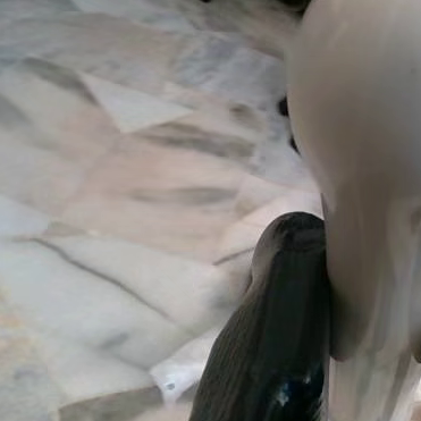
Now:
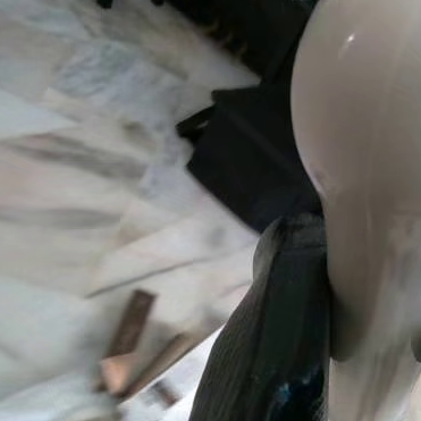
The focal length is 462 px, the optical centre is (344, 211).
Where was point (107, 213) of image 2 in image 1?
[225, 189]
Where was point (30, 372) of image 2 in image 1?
[176, 329]
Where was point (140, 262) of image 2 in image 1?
[257, 232]
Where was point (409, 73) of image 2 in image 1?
moved
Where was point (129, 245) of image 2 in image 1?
[246, 217]
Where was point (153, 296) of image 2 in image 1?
hidden
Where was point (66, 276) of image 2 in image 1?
[196, 246]
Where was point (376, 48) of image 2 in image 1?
moved
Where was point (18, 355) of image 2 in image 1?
[166, 314]
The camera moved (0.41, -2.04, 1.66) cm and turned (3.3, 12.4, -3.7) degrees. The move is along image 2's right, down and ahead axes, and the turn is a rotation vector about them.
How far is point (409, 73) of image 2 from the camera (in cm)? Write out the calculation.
Match in image 1: it moved, so can't triangulate
Estimated depth: about 6.1 cm
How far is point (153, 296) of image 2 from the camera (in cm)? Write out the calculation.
Match in image 1: hidden, so can't triangulate
Estimated depth: about 85.9 cm
